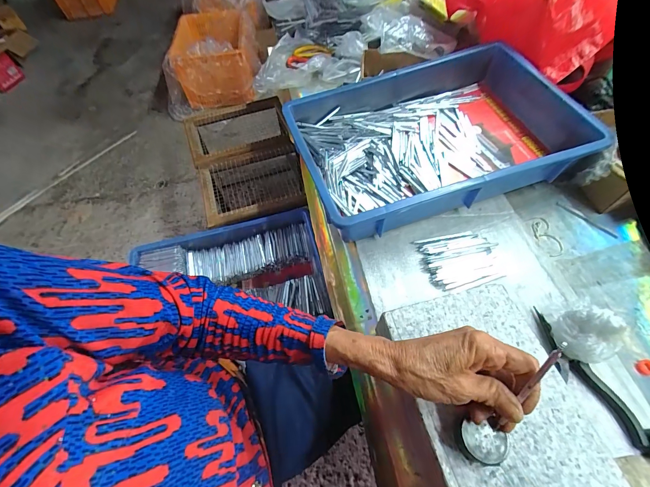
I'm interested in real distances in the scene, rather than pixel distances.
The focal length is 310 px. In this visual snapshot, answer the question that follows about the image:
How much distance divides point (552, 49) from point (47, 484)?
81.1 centimetres

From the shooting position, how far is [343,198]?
19.31 inches

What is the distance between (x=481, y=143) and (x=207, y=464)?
606mm

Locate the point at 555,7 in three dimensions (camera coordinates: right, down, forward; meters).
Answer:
(0.380, -0.390, 0.506)

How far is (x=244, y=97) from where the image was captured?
164.7cm

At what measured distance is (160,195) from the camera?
52.32 inches

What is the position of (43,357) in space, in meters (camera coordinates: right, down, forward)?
(-0.150, 0.061, 0.162)

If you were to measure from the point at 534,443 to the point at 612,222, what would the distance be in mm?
404

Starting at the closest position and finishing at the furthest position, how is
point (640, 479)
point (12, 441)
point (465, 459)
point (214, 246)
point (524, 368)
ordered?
point (12, 441) < point (524, 368) < point (465, 459) < point (640, 479) < point (214, 246)

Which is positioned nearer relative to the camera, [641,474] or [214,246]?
[641,474]

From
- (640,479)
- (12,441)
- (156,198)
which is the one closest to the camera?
(12,441)

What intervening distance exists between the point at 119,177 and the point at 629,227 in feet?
5.74

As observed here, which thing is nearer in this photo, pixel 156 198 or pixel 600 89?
pixel 600 89

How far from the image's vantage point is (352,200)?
0.49m

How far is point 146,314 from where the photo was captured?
0.24 metres

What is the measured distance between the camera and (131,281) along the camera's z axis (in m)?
0.24

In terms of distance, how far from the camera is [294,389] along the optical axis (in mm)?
415

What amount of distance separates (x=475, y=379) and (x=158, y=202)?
4.498 feet

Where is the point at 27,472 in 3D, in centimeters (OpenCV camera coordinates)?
(-13.5, 10.4, 13.9)

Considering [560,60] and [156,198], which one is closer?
[560,60]

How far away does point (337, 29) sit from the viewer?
2.644 ft

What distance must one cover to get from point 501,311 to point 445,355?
13.4cm

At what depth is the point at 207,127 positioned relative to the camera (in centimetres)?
157.1
